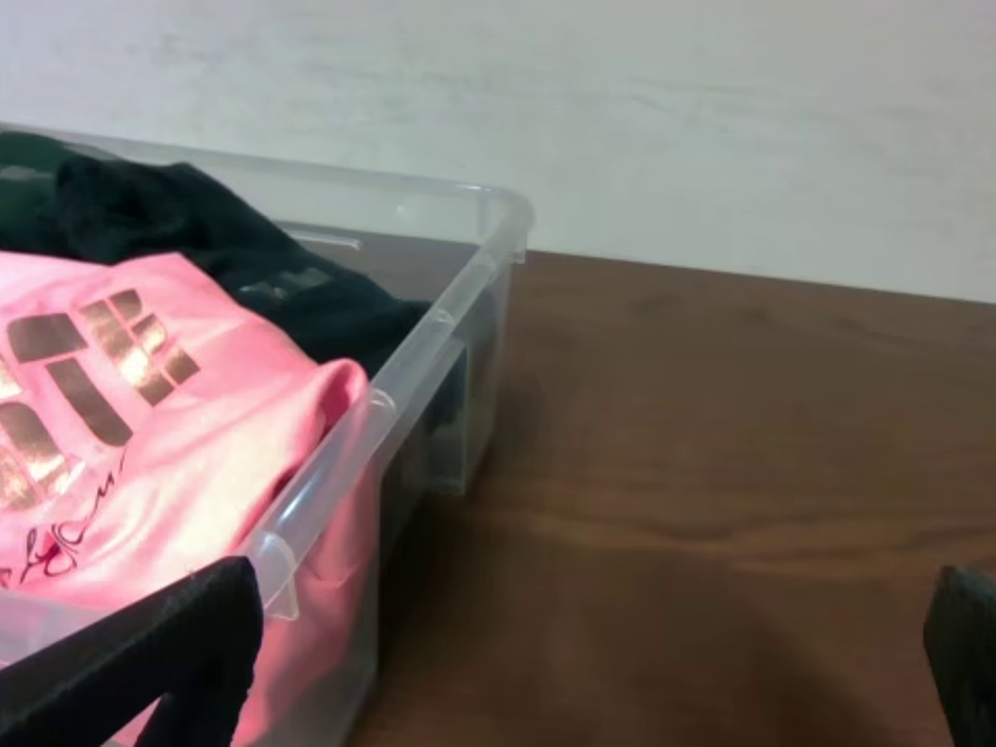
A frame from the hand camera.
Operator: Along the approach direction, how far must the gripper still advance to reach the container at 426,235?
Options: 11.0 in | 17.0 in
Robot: 11.0 in
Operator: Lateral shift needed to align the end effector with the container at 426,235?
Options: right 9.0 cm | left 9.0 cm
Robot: left 9.0 cm
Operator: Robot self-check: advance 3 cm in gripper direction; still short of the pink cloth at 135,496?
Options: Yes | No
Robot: Yes
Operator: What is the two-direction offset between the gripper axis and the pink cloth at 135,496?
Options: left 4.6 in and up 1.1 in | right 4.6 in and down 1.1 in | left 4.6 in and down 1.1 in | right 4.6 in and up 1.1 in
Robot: left 4.6 in and down 1.1 in
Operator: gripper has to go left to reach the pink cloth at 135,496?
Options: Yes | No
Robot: Yes
